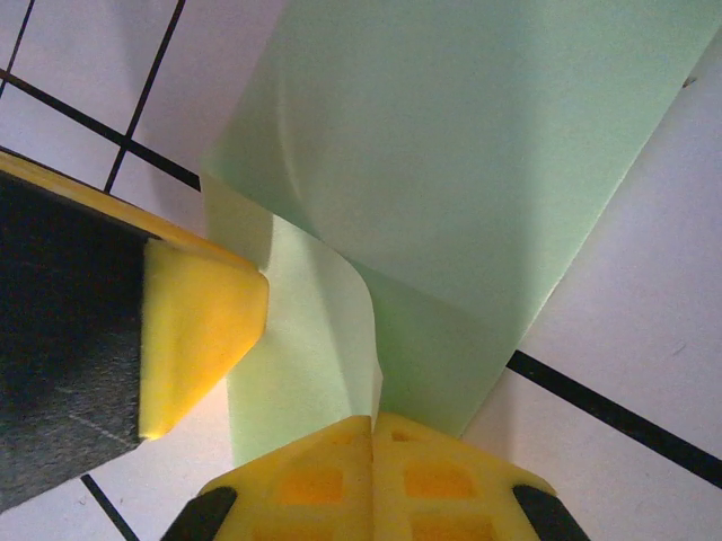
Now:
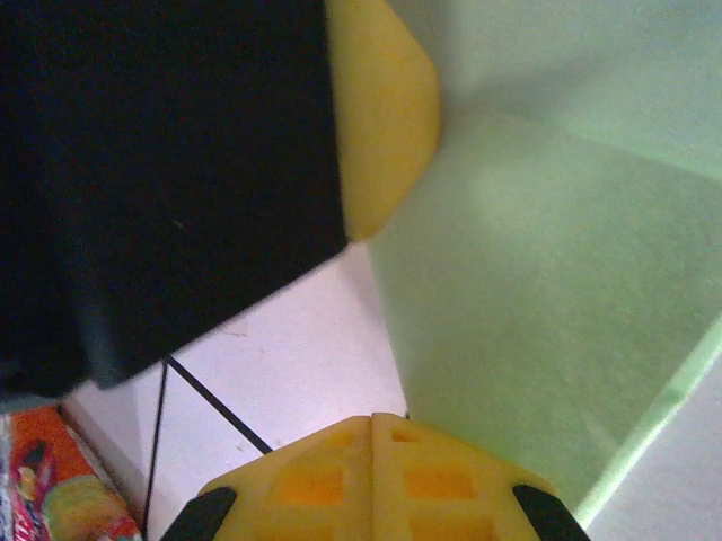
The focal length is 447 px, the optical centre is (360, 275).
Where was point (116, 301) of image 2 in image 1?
out of view
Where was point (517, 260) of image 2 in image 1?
[342, 374]
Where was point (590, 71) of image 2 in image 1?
[409, 246]
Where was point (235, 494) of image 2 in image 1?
on the gripper
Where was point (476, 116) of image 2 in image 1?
[331, 254]
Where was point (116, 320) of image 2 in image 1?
out of view
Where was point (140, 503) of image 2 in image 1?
out of view
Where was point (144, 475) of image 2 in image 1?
out of view
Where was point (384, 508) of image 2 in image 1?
on the gripper
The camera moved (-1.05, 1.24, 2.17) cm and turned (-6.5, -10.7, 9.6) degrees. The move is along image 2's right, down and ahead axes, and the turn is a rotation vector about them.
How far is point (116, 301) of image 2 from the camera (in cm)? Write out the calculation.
In image 1: out of view, so can't triangulate
Depth ≈ 4.9 cm
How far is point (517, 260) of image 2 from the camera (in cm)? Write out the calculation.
In image 1: (342, 374)
Lens distortion: small
Corrected for the turn = (342, 374) rotated by (6.5, 10.7, -9.6) degrees = (438, 318)
Disparity in x = 438 - 517 = -79 px
Pixels from centre = 438 - 360 = 78 px
Depth = (focal length × move right - pixels from centre × move ahead) / disparity = (447 × (-1.05) - 78 × 2.17) / (-79) = (-469.35 - 169.26) / (-79) = -638.61 / (-79) = 8.1 cm
